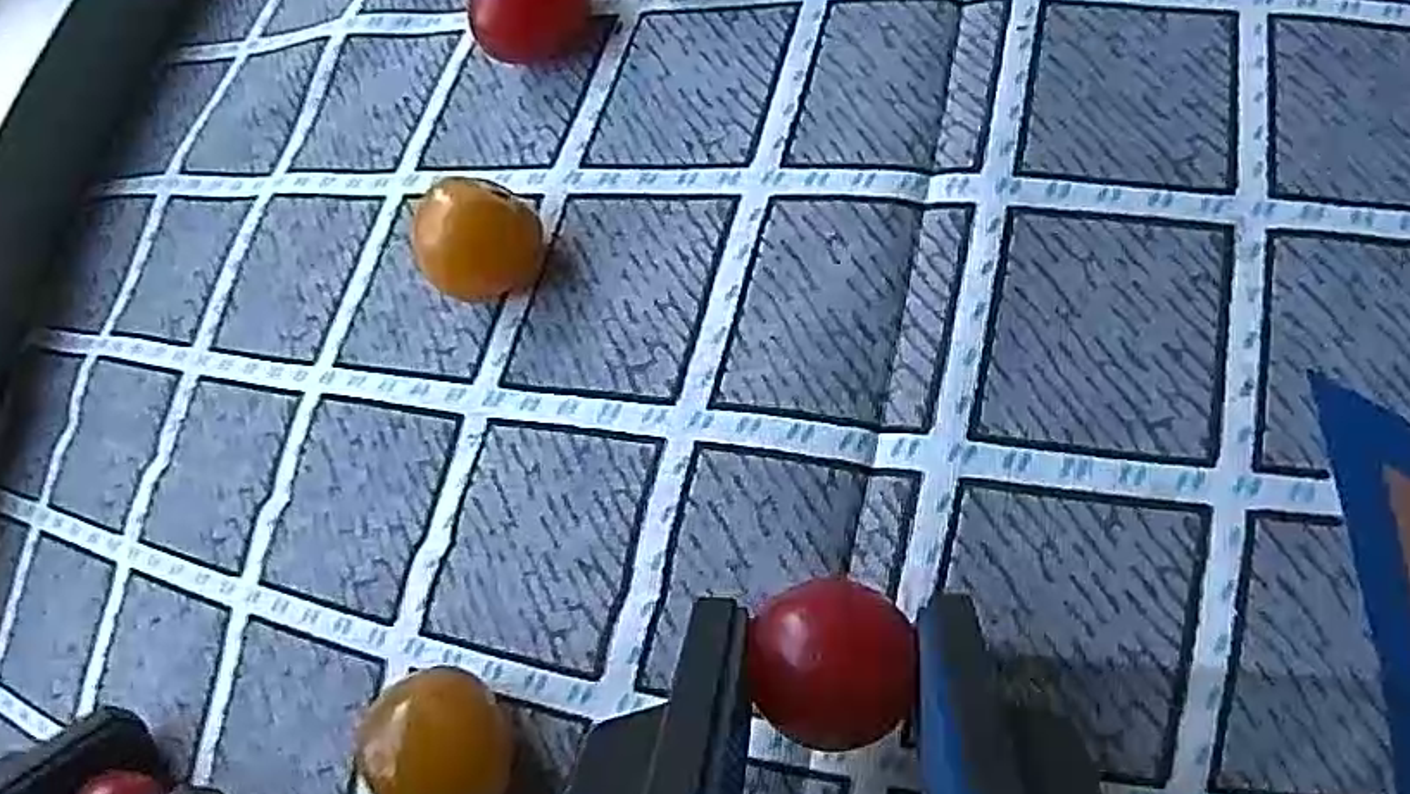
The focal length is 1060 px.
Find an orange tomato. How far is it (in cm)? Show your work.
Pixel: (472, 235)
Endpoints: (478, 180), (478, 299)
Span in pixels = 299 - 180 = 119 px
Real span ≈ 2.0 cm
Depth = focal length · real span / span in pixels = 1060 · 2.0 / 119 = 17.8 cm
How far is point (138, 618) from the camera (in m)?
0.17
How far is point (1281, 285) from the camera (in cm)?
14.2
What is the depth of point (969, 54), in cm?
17.3
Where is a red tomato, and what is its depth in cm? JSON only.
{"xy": [528, 9], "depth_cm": 18.8}
